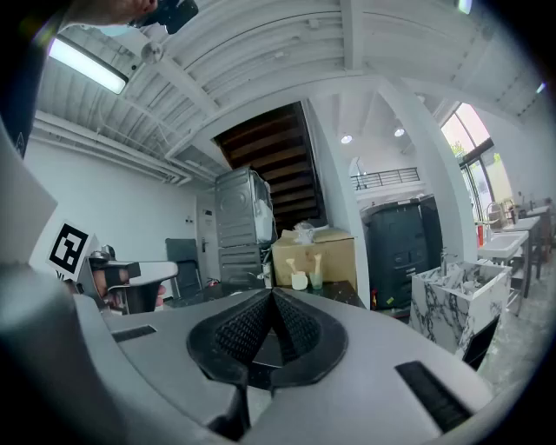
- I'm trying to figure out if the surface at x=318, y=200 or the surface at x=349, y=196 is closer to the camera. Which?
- the surface at x=349, y=196
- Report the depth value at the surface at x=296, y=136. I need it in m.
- around 1.63 m
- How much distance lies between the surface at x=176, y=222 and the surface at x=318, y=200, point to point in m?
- around 2.75 m
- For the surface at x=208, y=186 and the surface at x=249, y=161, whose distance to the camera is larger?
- the surface at x=208, y=186
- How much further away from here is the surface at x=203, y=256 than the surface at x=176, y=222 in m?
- around 0.39 m
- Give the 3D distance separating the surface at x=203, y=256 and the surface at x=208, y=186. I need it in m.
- around 1.56 m
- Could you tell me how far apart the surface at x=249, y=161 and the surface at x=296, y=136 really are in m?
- around 0.86 m
